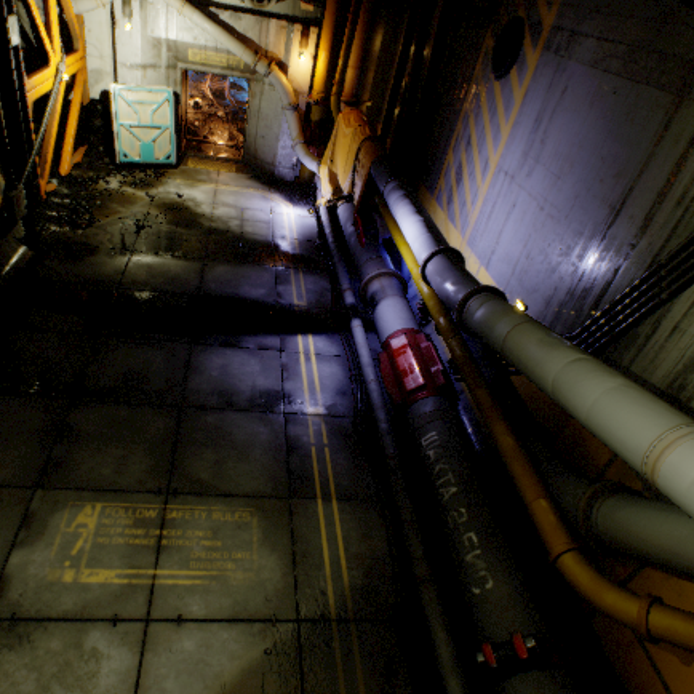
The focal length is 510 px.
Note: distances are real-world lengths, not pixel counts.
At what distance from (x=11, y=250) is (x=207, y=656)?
26.8 ft

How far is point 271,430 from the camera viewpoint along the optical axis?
23.6 ft

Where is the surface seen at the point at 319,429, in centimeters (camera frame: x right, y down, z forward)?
(-44, 120, 745)

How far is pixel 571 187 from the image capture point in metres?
6.49

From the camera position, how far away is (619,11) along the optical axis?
19.6ft

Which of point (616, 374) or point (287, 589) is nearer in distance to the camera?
point (616, 374)

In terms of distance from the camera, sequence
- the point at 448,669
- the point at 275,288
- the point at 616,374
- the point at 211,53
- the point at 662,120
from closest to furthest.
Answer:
the point at 616,374
the point at 448,669
the point at 662,120
the point at 275,288
the point at 211,53

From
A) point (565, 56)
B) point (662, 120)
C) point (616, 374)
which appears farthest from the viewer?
point (565, 56)

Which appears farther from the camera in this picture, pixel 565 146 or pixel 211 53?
pixel 211 53

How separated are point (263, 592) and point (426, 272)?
15.3 ft

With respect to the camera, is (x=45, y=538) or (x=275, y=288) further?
(x=275, y=288)

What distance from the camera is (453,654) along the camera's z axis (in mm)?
5030

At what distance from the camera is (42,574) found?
4906mm

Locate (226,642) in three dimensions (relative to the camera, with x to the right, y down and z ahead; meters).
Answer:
(-1.19, 2.87, 4.87)

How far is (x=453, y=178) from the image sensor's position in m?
9.79

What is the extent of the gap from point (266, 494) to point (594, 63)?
21.2ft

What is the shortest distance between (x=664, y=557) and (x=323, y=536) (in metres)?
3.40

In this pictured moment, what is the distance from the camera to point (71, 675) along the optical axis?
431cm

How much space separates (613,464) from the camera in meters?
5.47

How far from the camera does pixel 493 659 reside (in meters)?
4.57

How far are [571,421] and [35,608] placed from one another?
5.96 meters

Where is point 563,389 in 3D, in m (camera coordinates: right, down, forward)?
(1.74, 0.35, 4.38)

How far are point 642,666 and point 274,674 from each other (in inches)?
132
